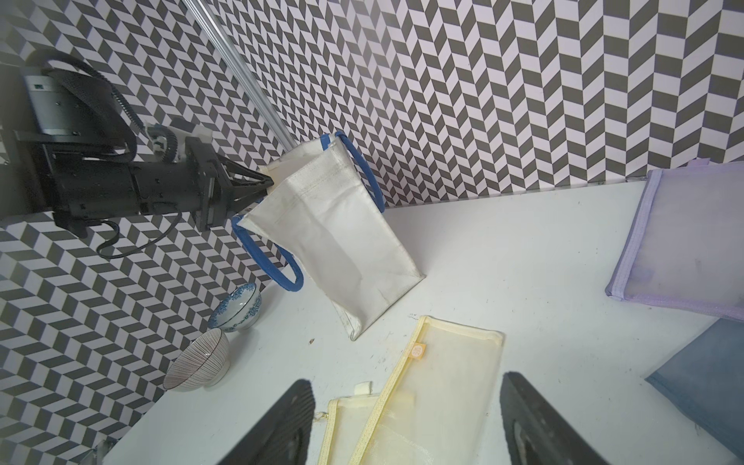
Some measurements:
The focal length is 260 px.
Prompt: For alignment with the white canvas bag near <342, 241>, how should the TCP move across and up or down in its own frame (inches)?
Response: The alignment correction needed for the white canvas bag near <342, 241> in the tool frame is 2.8 inches left and 2.9 inches down.

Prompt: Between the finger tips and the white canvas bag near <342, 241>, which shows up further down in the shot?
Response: In the shot, the finger tips appear further down.

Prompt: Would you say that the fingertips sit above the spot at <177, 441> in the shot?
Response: Yes.

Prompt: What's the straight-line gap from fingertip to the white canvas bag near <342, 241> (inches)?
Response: The white canvas bag near <342, 241> is 11.2 inches away.

